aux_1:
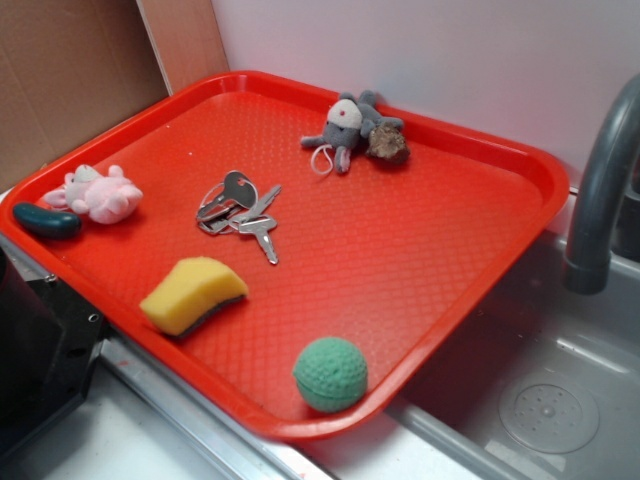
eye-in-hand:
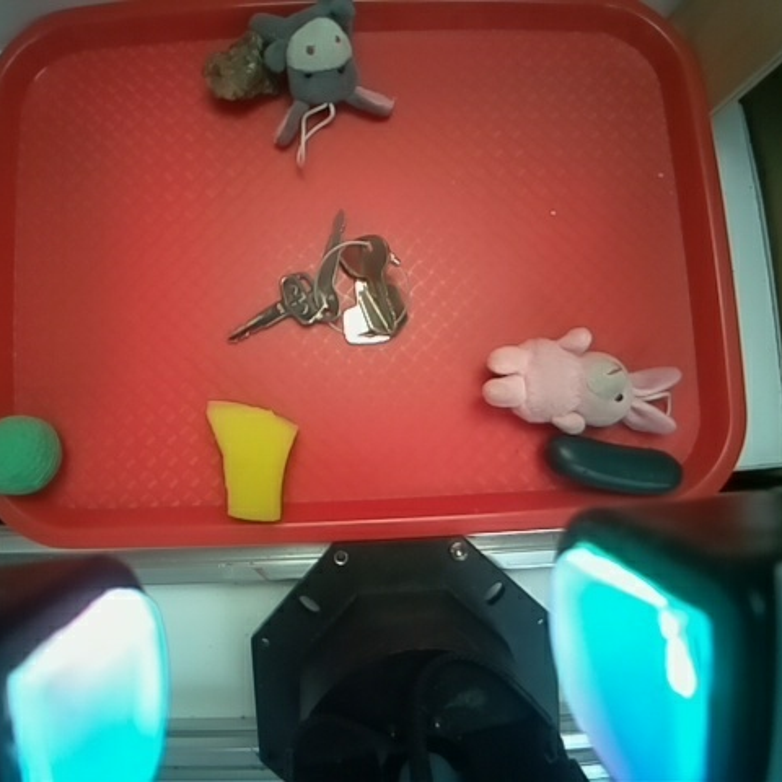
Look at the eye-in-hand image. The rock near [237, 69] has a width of 3.2 centimeters.
